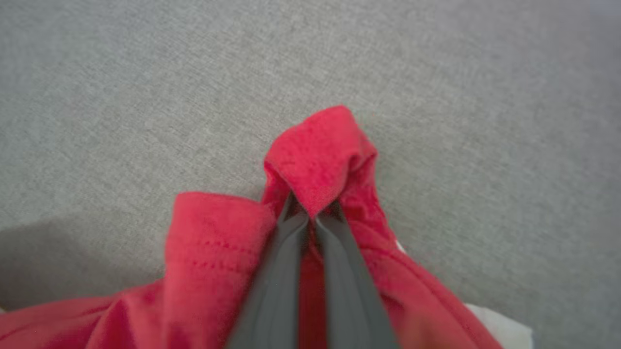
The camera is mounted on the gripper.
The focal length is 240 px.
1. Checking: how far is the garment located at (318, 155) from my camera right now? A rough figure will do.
I'd estimate 0.08m.
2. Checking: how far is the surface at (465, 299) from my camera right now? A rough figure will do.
I'd estimate 0.10m.
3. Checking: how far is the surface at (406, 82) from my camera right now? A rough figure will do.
I'd estimate 0.12m.
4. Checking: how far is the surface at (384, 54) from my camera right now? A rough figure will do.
I'd estimate 0.12m.
